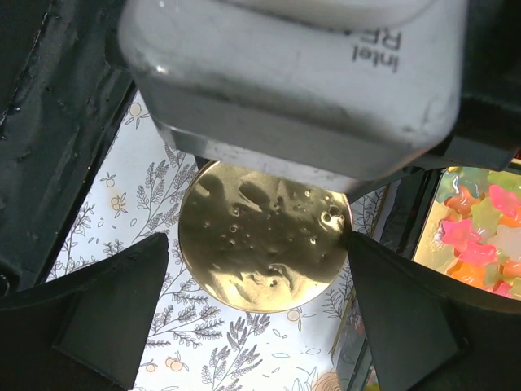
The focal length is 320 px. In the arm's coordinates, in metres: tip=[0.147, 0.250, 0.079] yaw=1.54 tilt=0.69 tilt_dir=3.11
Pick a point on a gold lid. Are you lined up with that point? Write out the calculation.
Gold lid: at (263, 235)
Where the gripper would land if lowered straight down: (257, 240)
Offset right in the picture: about 0.003 m
Offset up in the picture: about 0.003 m
Picture right, in the arm's axes = (cos(yaw), sin(yaw)) = (cos(1.54), sin(1.54)) = (0.031, 1.000)
Picture up, in the arm's axes = (-sin(yaw), cos(yaw)) = (-1.000, 0.031)
Move = offset right * picture right + offset up * picture up = 0.003 * (0.031, 1.000) + 0.003 * (-1.000, 0.031) = (-0.003, 0.003) m
New position = tip + move = (0.147, 0.250) + (-0.003, 0.003) = (0.144, 0.253) m
Distance to move = sqrt((-0.003)^2 + 0.003^2) = 0.004 m
Lined up (within 0.02 m)? 0.004 < 0.02, so yes
